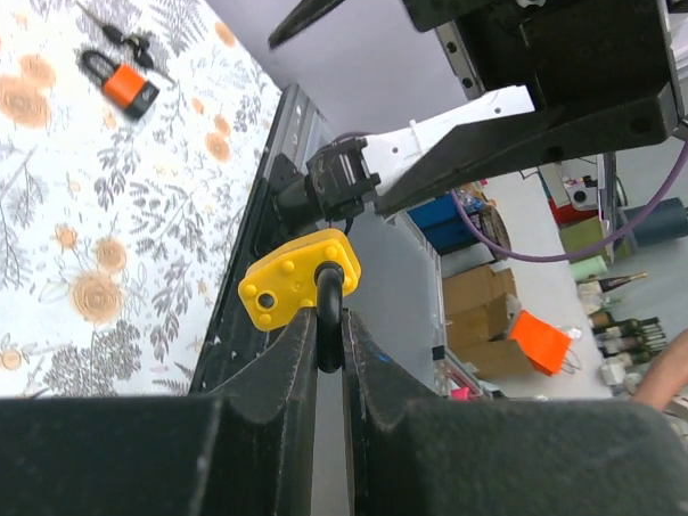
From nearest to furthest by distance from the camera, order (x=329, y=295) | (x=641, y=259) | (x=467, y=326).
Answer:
(x=329, y=295) < (x=467, y=326) < (x=641, y=259)

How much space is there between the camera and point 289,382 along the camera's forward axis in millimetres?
84

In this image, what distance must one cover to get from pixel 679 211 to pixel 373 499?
2.90m

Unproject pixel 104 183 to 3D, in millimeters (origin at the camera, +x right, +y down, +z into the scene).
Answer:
(-216, -67, 395)

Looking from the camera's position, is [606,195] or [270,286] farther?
[606,195]

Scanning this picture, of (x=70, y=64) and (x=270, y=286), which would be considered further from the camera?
(x=70, y=64)

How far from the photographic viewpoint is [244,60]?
0.67 meters

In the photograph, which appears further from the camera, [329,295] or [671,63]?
[671,63]

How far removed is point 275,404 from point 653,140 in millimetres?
186

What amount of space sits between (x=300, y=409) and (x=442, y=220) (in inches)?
111.13

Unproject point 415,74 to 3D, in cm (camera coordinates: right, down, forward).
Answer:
(12.0, -31.0, 76.1)

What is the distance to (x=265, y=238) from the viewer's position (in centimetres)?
55.7

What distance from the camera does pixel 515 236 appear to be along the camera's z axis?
2.79 m

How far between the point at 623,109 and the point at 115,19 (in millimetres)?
508

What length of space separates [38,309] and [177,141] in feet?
0.81

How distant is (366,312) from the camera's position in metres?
0.72

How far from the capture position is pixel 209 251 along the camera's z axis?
476mm

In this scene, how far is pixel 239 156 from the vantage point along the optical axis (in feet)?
1.91

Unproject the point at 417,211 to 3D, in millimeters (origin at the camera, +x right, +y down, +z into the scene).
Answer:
(472, -300, 2895)

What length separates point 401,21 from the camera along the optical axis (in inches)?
27.24

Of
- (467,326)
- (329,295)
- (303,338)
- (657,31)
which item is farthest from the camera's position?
(467,326)

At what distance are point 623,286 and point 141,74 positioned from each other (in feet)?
8.65

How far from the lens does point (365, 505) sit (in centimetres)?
7.1
